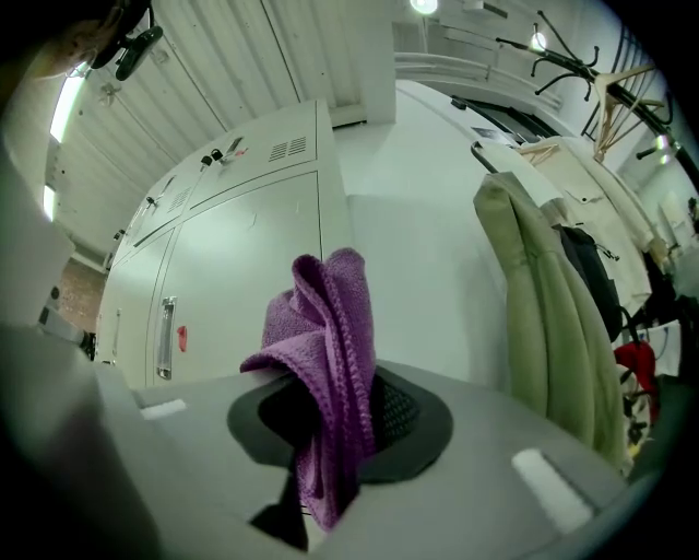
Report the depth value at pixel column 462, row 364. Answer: The camera is 462mm from pixel column 462, row 364.
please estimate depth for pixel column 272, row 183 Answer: The depth is 208mm.
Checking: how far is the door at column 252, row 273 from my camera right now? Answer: Roughly 155mm.
